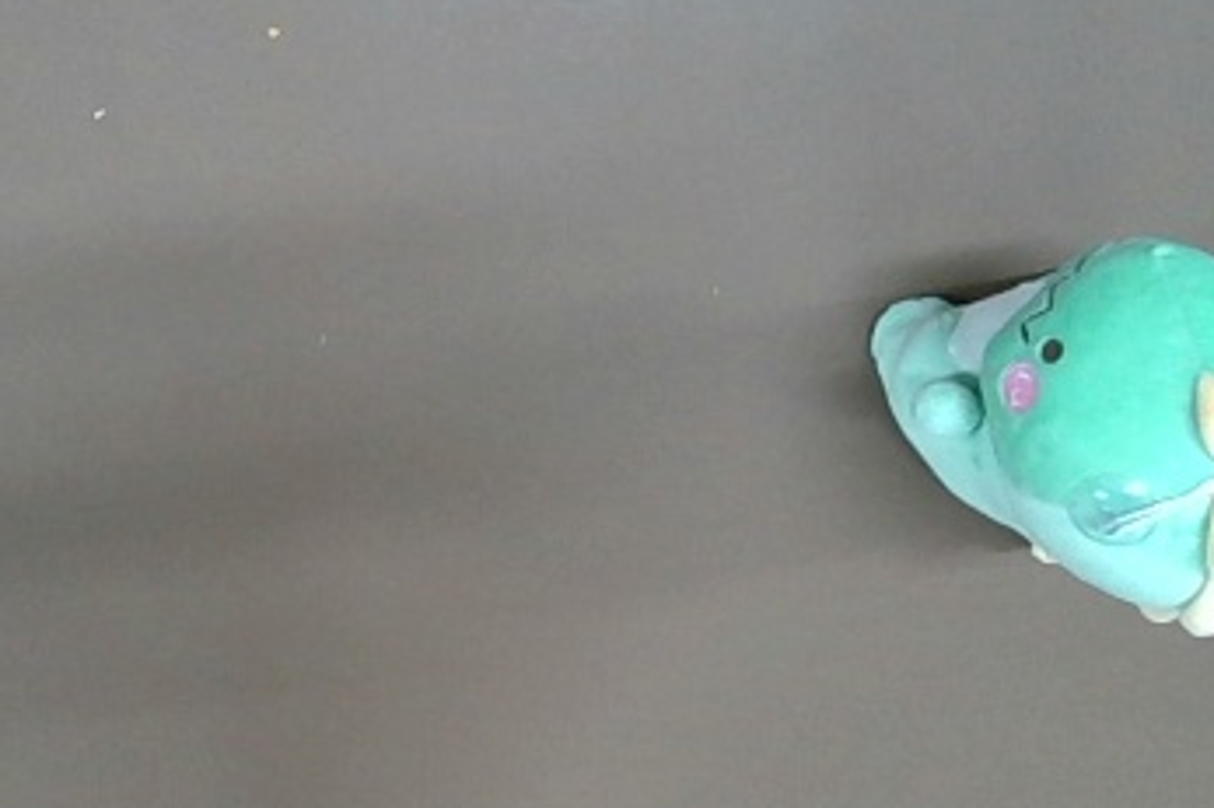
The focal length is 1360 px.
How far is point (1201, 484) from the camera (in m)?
0.416
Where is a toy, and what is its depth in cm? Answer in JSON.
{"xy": [1121, 407], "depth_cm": 42.1}
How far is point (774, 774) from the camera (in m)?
0.645
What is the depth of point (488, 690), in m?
0.640
